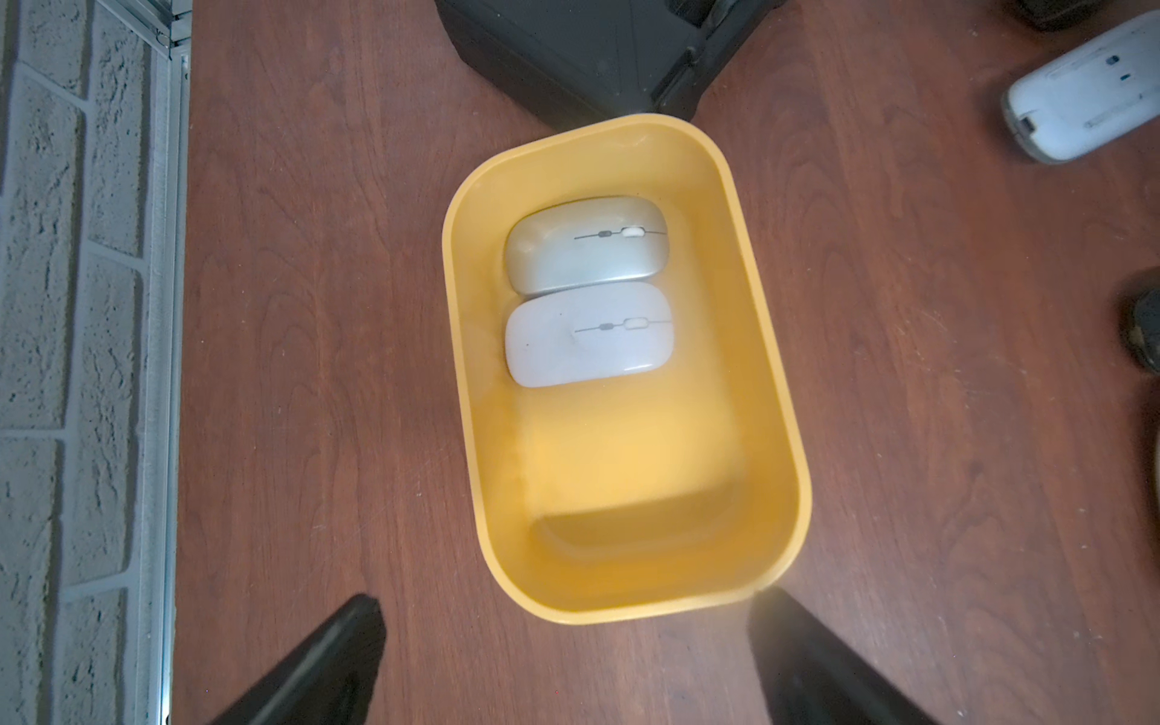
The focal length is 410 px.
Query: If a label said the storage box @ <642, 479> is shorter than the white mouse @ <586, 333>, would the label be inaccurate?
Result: Yes.
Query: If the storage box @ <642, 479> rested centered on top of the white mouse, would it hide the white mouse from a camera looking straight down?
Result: Yes.
